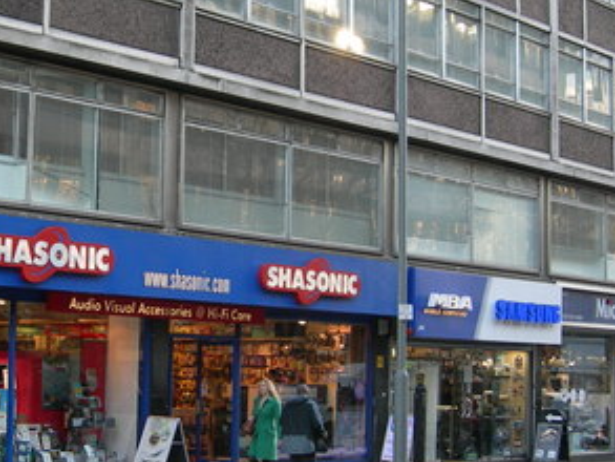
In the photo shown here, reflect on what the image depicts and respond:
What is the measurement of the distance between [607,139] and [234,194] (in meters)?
13.1

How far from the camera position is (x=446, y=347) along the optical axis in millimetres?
26150

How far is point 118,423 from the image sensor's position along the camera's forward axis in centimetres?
1978

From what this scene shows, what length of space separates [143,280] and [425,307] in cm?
725

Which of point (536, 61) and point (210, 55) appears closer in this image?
point (210, 55)

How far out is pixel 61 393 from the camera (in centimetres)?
1915

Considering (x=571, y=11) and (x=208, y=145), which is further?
(x=571, y=11)

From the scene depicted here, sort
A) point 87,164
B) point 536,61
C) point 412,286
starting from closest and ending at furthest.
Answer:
point 87,164
point 412,286
point 536,61

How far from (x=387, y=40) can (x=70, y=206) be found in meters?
8.60

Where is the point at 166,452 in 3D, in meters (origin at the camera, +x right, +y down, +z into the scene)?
(-2.11, 3.33, 18.82)

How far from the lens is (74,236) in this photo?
18.1m

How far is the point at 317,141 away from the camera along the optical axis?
76.2 feet

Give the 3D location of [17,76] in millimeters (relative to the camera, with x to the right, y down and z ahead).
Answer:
(-4212, -2253, 18103)

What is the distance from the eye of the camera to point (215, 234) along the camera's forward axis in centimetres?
2083

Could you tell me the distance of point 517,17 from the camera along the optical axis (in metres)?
28.4

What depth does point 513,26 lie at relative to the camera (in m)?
28.3

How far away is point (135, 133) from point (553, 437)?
42.3 ft

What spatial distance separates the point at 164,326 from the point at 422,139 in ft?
24.8

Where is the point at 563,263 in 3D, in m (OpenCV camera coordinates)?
(5.81, 0.75, 29.60)

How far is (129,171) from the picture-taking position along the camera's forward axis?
1968 centimetres

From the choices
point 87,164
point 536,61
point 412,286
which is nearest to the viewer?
point 87,164

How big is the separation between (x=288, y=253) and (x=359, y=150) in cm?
336
